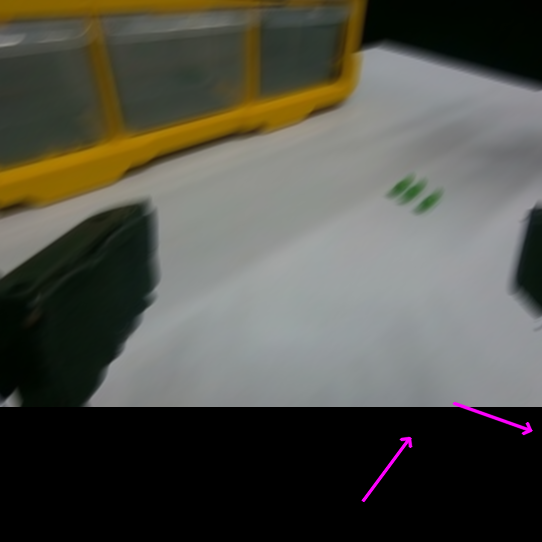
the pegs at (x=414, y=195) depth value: 268 millimetres
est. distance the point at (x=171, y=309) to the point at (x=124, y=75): 163 millimetres
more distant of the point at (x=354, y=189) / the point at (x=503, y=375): the point at (x=354, y=189)
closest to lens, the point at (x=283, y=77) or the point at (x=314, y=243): the point at (x=314, y=243)
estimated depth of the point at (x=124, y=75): 253 millimetres
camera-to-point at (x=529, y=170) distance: 310 millimetres
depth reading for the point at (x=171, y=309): 183 millimetres
